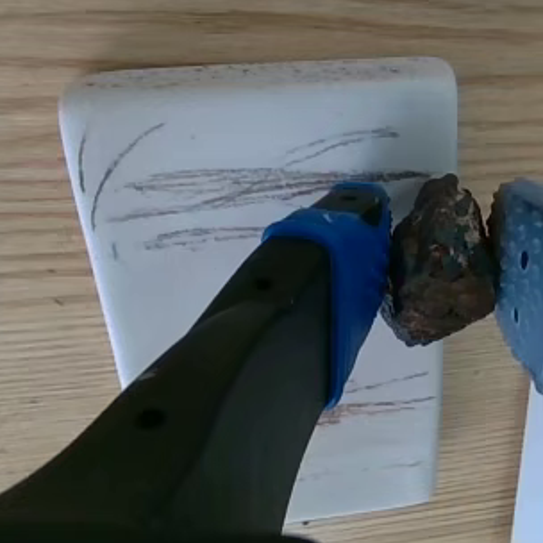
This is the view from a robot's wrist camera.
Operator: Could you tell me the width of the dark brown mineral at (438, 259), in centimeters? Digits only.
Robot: 2
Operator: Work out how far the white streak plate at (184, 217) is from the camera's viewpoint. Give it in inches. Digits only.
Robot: 5
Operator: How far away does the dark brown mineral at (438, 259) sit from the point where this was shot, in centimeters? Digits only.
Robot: 13
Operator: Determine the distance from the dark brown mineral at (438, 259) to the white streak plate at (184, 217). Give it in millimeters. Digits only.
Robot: 45
